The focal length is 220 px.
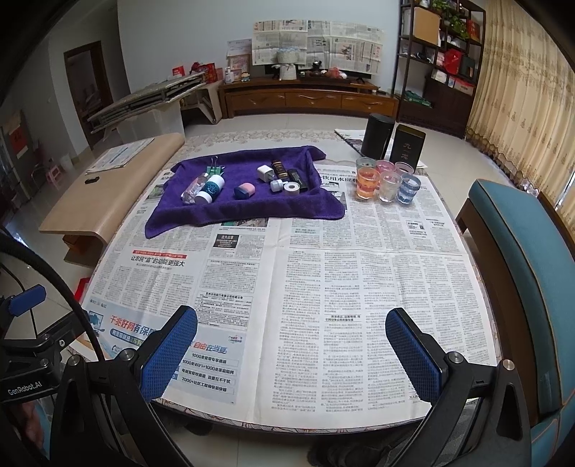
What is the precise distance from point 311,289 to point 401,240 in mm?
194

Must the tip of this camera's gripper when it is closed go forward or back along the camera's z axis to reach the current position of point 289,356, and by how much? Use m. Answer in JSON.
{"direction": "forward", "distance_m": 0.123}

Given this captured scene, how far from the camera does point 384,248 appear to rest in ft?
1.172

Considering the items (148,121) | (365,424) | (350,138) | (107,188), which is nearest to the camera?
(365,424)

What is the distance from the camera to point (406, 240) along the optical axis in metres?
0.369

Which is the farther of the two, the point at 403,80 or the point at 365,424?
the point at 403,80

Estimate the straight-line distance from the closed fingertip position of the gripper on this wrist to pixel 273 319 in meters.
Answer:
0.169

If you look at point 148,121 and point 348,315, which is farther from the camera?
point 148,121

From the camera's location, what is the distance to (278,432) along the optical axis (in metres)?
0.190

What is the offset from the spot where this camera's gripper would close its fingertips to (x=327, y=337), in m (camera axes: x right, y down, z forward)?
(0.044, 0.083, 0.138)

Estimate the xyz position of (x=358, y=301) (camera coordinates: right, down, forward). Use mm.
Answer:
(93, 80, 297)

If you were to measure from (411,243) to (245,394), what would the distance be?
0.357 m

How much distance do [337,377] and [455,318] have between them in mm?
209

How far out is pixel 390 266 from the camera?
13.15 inches

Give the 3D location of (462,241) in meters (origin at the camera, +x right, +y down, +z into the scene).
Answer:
(0.357, -0.007, 0.364)

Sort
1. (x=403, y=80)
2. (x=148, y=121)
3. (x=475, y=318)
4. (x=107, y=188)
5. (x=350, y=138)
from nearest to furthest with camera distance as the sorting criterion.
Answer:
(x=475, y=318), (x=107, y=188), (x=350, y=138), (x=148, y=121), (x=403, y=80)

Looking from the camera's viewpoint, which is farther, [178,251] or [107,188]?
[107,188]

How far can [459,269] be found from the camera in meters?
0.321

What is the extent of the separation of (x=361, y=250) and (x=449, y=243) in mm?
200

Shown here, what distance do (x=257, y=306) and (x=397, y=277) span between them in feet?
0.717

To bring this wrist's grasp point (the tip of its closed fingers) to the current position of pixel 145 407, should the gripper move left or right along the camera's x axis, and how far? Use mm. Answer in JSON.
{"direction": "left", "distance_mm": 43}

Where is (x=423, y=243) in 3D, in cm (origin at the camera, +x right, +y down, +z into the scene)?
(24.6, -0.3, 36.1)

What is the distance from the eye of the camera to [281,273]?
33.0 cm

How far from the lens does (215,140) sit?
2.152 ft

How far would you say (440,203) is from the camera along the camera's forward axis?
44.1 cm

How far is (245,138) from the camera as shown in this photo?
0.656 metres
